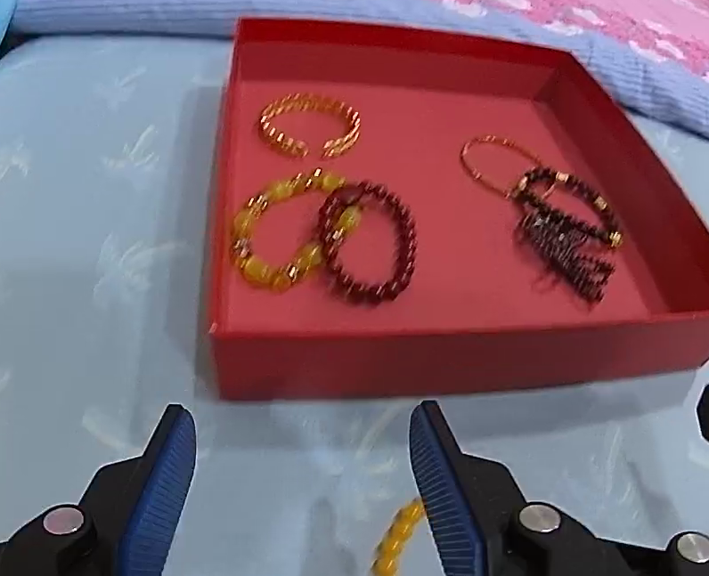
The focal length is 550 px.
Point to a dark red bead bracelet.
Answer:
[370, 246]

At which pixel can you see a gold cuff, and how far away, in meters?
[310, 125], 0.321 meters

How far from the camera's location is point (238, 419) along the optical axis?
201 mm

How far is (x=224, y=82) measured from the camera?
0.349 m

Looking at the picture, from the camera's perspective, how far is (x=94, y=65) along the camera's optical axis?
1.148 feet

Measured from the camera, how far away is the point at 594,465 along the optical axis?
0.208 m

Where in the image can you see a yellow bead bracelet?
(277, 241)

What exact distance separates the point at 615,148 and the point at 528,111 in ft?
0.271

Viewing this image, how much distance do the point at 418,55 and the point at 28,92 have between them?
276 millimetres

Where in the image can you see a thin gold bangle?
(495,161)

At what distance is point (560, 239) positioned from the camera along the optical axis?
277 millimetres

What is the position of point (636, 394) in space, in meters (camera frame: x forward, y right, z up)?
(0.232, 0.134, -0.051)

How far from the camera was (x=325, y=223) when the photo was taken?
0.251 metres

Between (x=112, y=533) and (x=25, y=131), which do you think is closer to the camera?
(x=112, y=533)

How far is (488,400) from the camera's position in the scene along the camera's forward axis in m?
0.221

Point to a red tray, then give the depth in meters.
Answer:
[468, 357], 0.194 meters

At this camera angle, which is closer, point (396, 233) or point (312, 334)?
point (312, 334)

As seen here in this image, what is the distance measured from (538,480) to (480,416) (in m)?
0.036

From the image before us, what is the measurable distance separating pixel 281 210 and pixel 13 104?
21.6 cm

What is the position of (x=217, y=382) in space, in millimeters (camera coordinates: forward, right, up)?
(190, -49, -34)

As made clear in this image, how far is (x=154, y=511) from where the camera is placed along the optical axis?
0.085 meters

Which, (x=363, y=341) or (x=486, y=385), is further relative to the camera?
(x=486, y=385)
